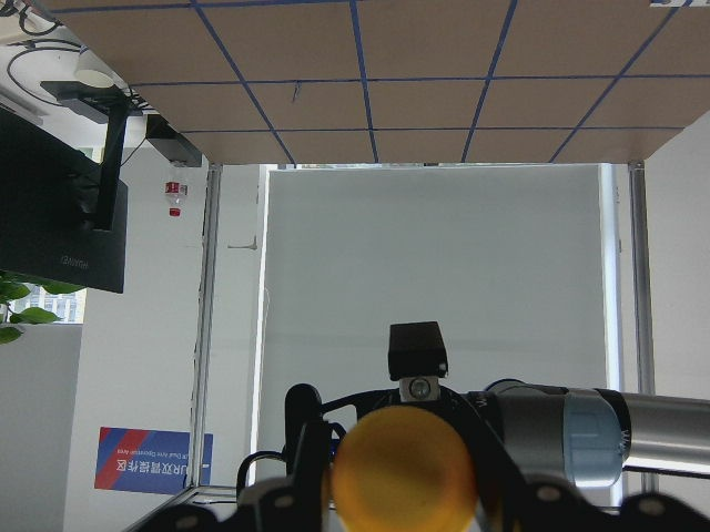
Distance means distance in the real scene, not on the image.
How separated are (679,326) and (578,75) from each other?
68.99 inches

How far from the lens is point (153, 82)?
1021mm

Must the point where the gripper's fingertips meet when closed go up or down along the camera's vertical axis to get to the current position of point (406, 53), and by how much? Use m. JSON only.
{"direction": "up", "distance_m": 0.429}

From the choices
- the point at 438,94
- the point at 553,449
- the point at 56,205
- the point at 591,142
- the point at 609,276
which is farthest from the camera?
the point at 609,276

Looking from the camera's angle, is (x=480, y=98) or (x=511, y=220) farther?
(x=511, y=220)

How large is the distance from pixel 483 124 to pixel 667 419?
32.69 inches

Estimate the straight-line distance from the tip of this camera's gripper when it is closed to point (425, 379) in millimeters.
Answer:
105

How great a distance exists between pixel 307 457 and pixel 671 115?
126.6 cm

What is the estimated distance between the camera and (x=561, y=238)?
8.046ft

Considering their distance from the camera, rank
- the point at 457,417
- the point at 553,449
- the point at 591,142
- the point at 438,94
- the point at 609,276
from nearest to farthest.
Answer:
1. the point at 457,417
2. the point at 553,449
3. the point at 438,94
4. the point at 591,142
5. the point at 609,276

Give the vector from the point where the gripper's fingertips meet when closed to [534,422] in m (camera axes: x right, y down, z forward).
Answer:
(0.129, 0.067, 0.250)

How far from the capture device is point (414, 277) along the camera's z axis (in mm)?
2498

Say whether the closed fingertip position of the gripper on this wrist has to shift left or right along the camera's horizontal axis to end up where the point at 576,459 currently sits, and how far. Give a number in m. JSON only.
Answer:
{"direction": "right", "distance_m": 0.158}

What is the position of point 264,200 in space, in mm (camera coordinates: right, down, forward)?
(-468, -334, 2607)

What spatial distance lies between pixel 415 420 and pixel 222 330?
96.67 inches

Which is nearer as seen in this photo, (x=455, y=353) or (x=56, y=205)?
(x=56, y=205)

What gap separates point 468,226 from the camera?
2505mm

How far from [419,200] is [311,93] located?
1540mm

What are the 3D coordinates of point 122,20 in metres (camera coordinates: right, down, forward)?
(-0.375, -0.392, 0.820)

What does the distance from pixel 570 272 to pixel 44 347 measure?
2642 millimetres

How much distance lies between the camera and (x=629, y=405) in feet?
1.724

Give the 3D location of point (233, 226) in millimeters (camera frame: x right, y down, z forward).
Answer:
(-620, -198, 2587)

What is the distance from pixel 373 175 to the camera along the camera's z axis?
2.584 metres

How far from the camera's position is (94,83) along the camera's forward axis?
3.359ft

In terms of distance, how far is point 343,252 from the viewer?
2.547m

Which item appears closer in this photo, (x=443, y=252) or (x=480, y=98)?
(x=480, y=98)

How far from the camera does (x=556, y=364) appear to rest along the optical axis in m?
2.387
